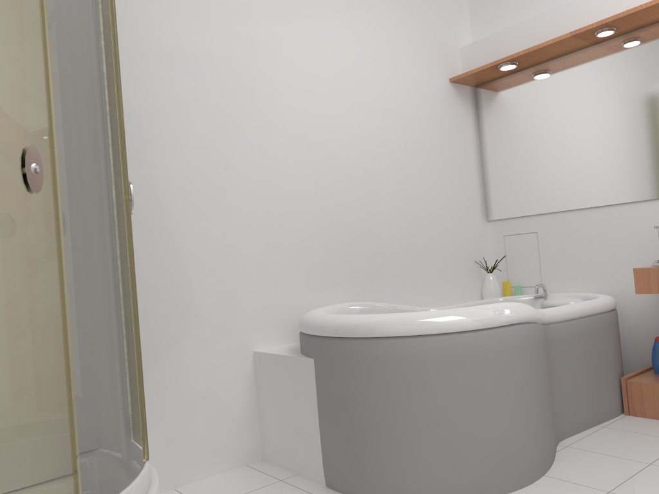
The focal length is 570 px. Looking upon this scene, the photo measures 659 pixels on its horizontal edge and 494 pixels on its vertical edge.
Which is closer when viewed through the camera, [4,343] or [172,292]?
[4,343]

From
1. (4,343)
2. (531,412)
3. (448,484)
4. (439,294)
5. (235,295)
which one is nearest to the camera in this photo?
(4,343)

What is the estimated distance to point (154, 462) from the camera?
225cm

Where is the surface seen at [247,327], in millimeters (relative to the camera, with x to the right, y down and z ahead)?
(-368, 362, 2557)

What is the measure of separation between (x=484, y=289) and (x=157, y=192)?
2127 millimetres

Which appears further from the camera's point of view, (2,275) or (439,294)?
(439,294)

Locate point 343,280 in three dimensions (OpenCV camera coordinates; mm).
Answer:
(74, 173, 2930)

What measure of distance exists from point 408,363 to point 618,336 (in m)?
1.44

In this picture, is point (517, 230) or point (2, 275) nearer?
point (2, 275)

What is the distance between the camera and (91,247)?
210 cm

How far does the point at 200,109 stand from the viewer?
8.18ft

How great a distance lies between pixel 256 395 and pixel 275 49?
164 centimetres

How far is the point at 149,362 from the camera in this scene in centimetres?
227

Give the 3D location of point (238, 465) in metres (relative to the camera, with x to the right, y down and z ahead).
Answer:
(-0.40, 0.95, 2.48)

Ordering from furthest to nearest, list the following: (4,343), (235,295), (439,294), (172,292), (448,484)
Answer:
(439,294) → (235,295) → (172,292) → (448,484) → (4,343)

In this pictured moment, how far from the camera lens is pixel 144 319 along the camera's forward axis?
227 cm

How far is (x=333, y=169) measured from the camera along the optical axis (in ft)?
9.65

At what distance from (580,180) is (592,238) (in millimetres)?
334

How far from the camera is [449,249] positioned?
11.4ft

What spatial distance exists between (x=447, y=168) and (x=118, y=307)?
2242 millimetres

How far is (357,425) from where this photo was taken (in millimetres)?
2048

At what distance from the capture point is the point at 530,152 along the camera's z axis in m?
3.47

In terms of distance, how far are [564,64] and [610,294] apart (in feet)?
4.39
